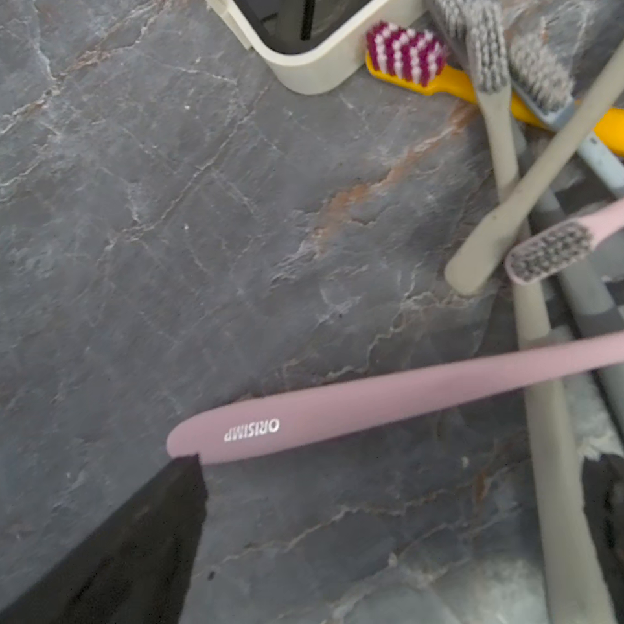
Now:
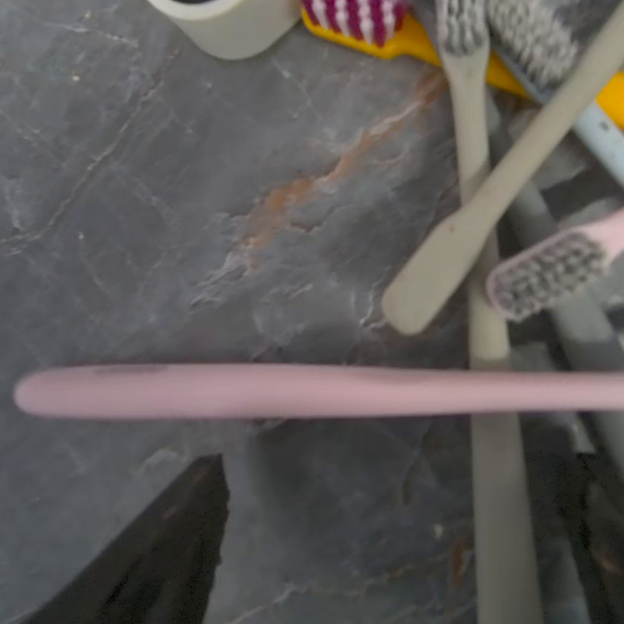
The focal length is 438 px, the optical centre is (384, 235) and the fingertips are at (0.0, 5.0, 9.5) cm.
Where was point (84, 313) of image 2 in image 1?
[187, 287]
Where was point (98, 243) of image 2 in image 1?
[199, 232]
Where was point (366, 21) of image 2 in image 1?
[416, 68]
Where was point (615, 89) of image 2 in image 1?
[606, 119]
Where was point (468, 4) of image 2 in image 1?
[496, 58]
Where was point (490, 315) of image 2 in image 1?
[524, 288]
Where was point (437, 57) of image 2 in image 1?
[472, 95]
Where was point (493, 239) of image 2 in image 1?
[525, 228]
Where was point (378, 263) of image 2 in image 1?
[419, 249]
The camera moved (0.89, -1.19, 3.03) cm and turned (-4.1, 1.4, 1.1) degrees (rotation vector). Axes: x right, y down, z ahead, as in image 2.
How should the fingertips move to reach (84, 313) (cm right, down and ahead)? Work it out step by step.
In image 1: (187, 287)
Lens distortion: small
With the camera's turn undone = (187, 287) rotated by (4.1, -1.4, -1.1) degrees = (176, 260)
Shift in x = 176 - 84 = 92 px
Pixels from centre = 176 - 384 = -208 px
Depth = (focal length × move right - pixels from centre × move ahead) / shift = (438 × 0.89 - (-208) × 3.03) / 92 = (389.82 - (-630.24)) / 92 = 1020.06 / 92 = 11.1 cm
Right of the camera = (x - centre x) × depth / focal length = (84 - 384) × 11.1 / 438 = -7.6 cm
Down from the camera = (y - centre y) × depth / focal length = (313 - 235) × 11.1 / 438 = 2.0 cm
From the fingertips = (right, down, depth) - fingertips = (-7.6, 2.0, 11.1) - (0.0, 5.0, 9.5) = (-7.6, -3.0, 1.6) cm
Between the fingers? no
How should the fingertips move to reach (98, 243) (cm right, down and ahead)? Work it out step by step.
In image 1: (199, 232)
Lens distortion: small
With the camera's turn undone = (199, 232) rotated by (4.1, -1.4, -1.1) degrees = (185, 204)
Shift in x = 185 - 98 = 87 px
Pixels from centre = 185 - 384 = -199 px
Depth = (focal length × move right - pixels from centre × move ahead) / shift = (438 × 0.89 - (-199) × 3.03) / 87 = (389.82 - (-602.97)) / 87 = 992.79 / 87 = 11.4 cm
Right of the camera = (x - centre x) × depth / focal length = (98 - 384) × 11.4 / 438 = -7.4 cm
Down from the camera = (y - centre y) × depth / focal length = (243 - 235) × 11.4 / 438 = 0.2 cm
From the fingertips = (right, down, depth) - fingertips = (-7.4, 0.2, 11.4) - (0.0, 5.0, 9.5) = (-7.4, -4.8, 1.9) cm
Between the fingers? no
